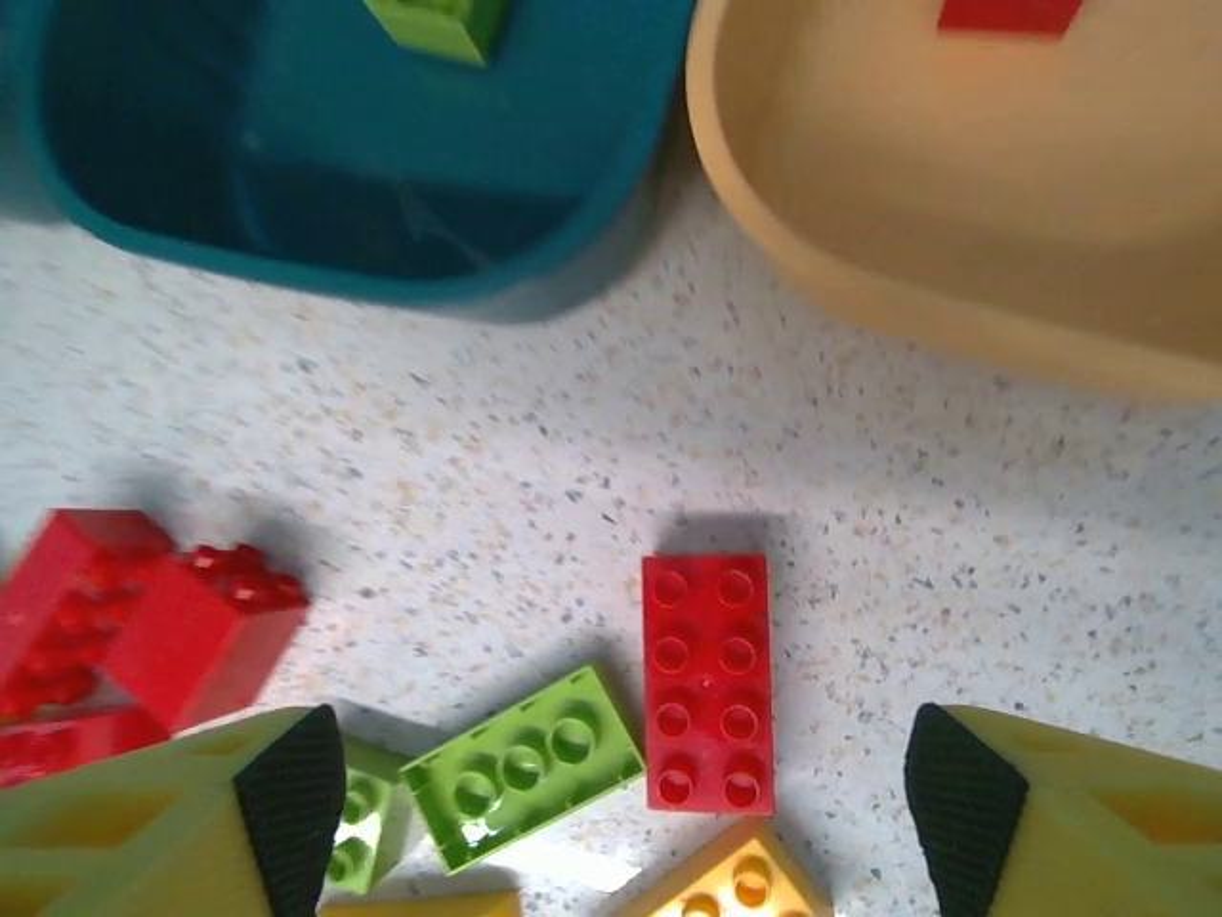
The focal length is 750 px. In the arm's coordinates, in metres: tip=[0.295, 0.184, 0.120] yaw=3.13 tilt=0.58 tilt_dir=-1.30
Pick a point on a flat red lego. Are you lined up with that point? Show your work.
Flat red lego: at (707, 679)
Spot straight below the gripper: (692, 641)
Error right in the picture ≈ 0.003 m
Error up in the picture ≈ -0.009 m
Picture right, in the arm's axes = (cos(yaw), sin(yaw)) = (cos(3.13), sin(3.13)) = (-1.000, 0.012)
Picture up, in the arm's axes = (-sin(yaw), cos(yaw)) = (-0.012, -1.000)
Move = error right * picture right + error up * picture up = 0.003 * (-1.000, 0.012) + (-0.009) * (-0.012, -1.000) = (-0.003, 0.009) m
New position = tip + move = (0.295, 0.184) + (-0.003, 0.009) = (0.292, 0.193) m
Distance to move = sqrt((-0.003)^2 + 0.009^2) = 0.009 m
Lined up (within 0.02 m)? 0.009 < 0.02, so yes
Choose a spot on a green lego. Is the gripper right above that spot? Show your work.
Green lego: at (520, 761)
Spot straight below the gripper: (692, 641)
Error right in the picture ≈ -0.049 m
Error up in the picture ≈ -0.034 m
Picture right, in the arm's axes = (cos(yaw), sin(yaw)) = (cos(3.13), sin(3.13)) = (-1.000, 0.012)
Picture up, in the arm's axes = (-sin(yaw), cos(yaw)) = (-0.012, -1.000)
Move = error right * picture right + error up * picture up = -0.049 * (-1.000, 0.012) + (-0.034) * (-0.012, -1.000) = (0.049, 0.033) m
New position = tip + move = (0.295, 0.184) + (0.049, 0.033) = (0.344, 0.217) m
Distance to move = sqrt(0.049^2 + 0.033^2) = 0.059 m
Lined up (within 0.02 m)? 0.059 >= 0.02, so no
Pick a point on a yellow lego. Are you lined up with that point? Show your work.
Yellow lego: at (736, 881)
Spot straight below the gripper: (692, 641)
Error right in the picture ≈ 0.010 m
Error up in the picture ≈ -0.056 m
Picture right, in the arm's axes = (cos(yaw), sin(yaw)) = (cos(3.13), sin(3.13)) = (-1.000, 0.012)
Picture up, in the arm's axes = (-sin(yaw), cos(yaw)) = (-0.012, -1.000)
Move = error right * picture right + error up * picture up = 0.010 * (-1.000, 0.012) + (-0.056) * (-0.012, -1.000) = (-0.009, 0.056) m
New position = tip + move = (0.295, 0.184) + (-0.009, 0.056) = (0.286, 0.240) m
Distance to move = sqrt((-0.009)^2 + 0.056^2) = 0.057 m
Lined up (within 0.02 m)? 0.057 >= 0.02, so no
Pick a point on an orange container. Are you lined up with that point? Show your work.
Orange container: at (955, 230)
Spot straight below the gripper: (692, 641)
Error right in the picture ≈ 0.071 m
Error up in the picture ≈ 0.106 m
Picture right, in the arm's axes = (cos(yaw), sin(yaw)) = (cos(3.13), sin(3.13)) = (-1.000, 0.012)
Picture up, in the arm's axes = (-sin(yaw), cos(yaw)) = (-0.012, -1.000)
Move = error right * picture right + error up * picture up = 0.071 * (-1.000, 0.012) + 0.106 * (-0.012, -1.000) = (-0.072, -0.105) m
New position = tip + move = (0.295, 0.184) + (-0.072, -0.105) = (0.223, 0.079) m
Distance to move = sqrt((-0.072)^2 + (-0.105)^2) = 0.127 m
Lined up (within 0.02 m)? 0.127 >= 0.02, so no
